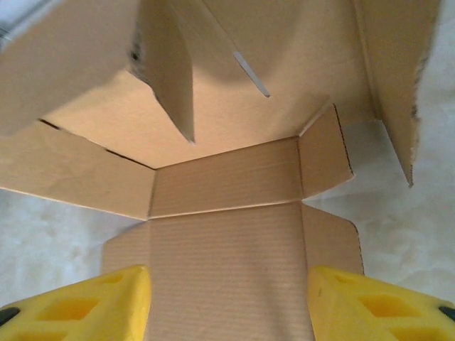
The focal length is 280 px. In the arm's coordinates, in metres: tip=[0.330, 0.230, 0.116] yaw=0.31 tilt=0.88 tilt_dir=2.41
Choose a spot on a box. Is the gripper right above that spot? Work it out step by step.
Box: at (245, 77)
Going straight down, the gripper lands at: (315, 266)
Offset right in the picture ≈ -0.006 m
Offset up in the picture ≈ 0.096 m
Picture right, in the arm's axes = (cos(yaw), sin(yaw)) = (cos(0.31), sin(0.31)) = (0.952, 0.305)
Picture up, in the arm's axes = (-sin(yaw), cos(yaw)) = (-0.305, 0.952)
Move = offset right · picture right + offset up · picture up = -0.006 · (0.952, 0.305) + 0.096 · (-0.305, 0.952) = (-0.035, 0.090) m
Target = tip + move = (0.330, 0.230) + (-0.035, 0.090) = (0.295, 0.320) m
Distance to move = √((-0.035)² + 0.090²) = 0.097 m
Lined up (within 0.02 m)? 0.097 ≥ 0.02, so no
